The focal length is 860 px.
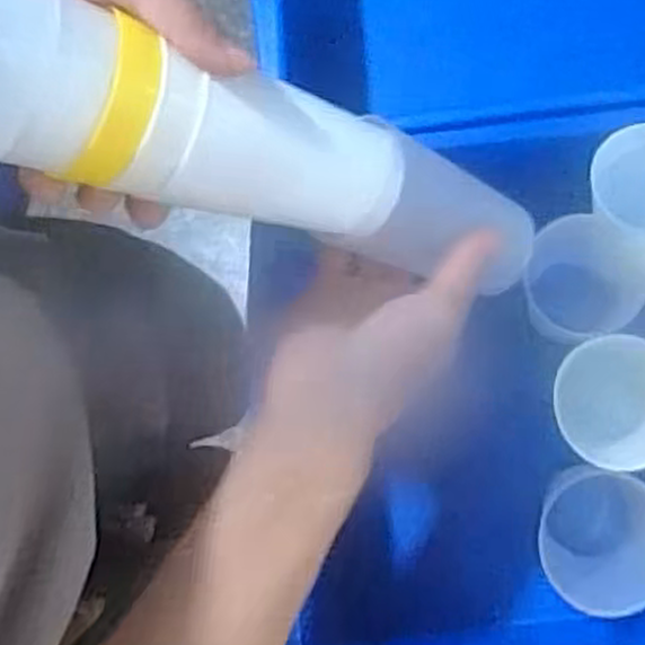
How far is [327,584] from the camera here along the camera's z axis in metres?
0.437

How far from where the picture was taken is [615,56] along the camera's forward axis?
0.570 metres

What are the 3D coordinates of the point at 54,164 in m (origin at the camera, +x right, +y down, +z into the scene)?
(-0.090, -0.055, 0.305)

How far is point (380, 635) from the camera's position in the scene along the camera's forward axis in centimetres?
42.6

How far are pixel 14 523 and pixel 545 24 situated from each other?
45.1cm

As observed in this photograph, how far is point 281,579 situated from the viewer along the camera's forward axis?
14.36 inches

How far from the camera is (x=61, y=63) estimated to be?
0.286 m

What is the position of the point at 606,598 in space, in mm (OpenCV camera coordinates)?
(132, 126, 405)

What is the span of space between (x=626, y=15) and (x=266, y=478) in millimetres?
414

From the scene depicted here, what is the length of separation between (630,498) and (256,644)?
18.0 cm

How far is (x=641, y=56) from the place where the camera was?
22.30 inches

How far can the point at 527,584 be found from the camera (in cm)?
41.8

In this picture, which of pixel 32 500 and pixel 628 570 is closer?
pixel 32 500

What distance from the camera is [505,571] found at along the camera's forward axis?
42.3 cm

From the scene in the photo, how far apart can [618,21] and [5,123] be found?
0.445m

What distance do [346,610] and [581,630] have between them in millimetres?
109

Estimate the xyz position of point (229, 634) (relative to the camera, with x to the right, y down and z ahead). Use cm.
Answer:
(-3.3, 11.7, 36.2)

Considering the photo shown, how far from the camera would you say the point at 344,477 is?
0.372 meters

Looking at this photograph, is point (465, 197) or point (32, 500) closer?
point (32, 500)

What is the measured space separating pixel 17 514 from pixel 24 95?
6.43 inches
